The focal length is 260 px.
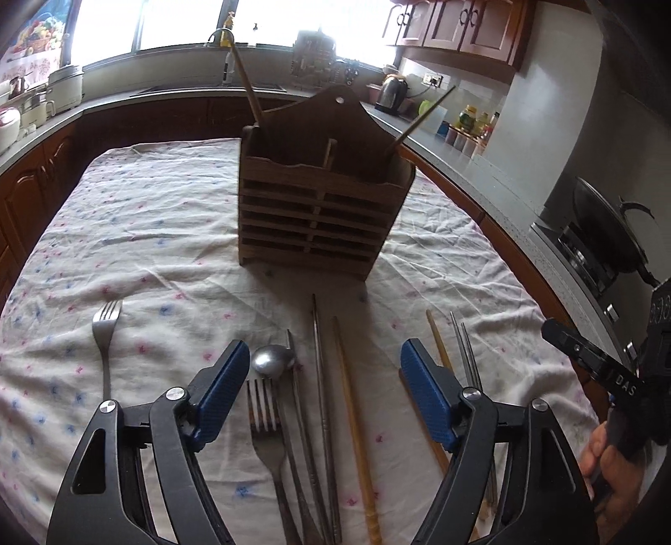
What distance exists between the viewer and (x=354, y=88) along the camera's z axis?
1374mm

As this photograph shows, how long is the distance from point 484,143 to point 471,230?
68.4 centimetres

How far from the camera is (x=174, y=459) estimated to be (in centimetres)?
4.4

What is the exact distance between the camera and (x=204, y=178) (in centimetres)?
36.8

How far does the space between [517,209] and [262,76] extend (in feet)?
5.213

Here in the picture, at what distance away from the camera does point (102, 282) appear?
0.194 metres

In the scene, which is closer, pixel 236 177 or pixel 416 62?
pixel 236 177

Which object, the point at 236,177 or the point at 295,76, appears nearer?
the point at 236,177

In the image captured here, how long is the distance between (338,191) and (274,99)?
1.099 meters

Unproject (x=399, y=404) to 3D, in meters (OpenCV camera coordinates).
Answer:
(0.064, 0.109, 0.192)

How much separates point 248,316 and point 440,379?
0.175 metres

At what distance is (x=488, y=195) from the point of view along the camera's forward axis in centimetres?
52.9

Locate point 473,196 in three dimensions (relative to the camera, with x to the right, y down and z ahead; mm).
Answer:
(372, -194, 541)

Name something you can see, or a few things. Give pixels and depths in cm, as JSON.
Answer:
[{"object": "steel spoon", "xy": [273, 360], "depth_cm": 19.3}, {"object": "steel fork", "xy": [104, 335], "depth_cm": 15.8}, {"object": "wooden utensil holder", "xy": [318, 201], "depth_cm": 21.5}, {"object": "long wooden chopstick", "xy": [352, 418], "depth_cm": 17.6}]

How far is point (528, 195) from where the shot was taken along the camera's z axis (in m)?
0.636

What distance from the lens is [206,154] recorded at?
429mm

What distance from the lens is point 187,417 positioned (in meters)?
0.063

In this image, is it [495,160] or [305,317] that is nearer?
[305,317]
